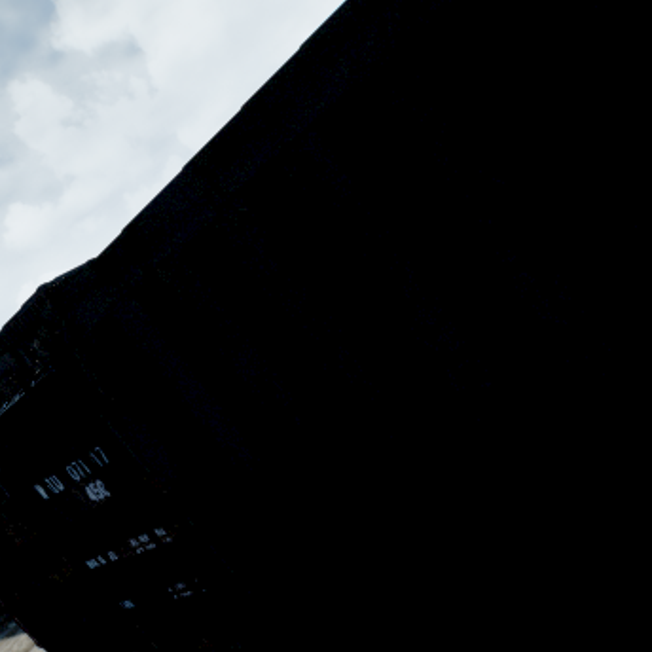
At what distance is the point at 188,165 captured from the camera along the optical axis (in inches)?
81.8

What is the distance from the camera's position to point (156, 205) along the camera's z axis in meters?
2.20

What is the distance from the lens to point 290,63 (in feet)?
5.92

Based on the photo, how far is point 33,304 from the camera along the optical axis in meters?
18.9

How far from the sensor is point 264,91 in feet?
6.13
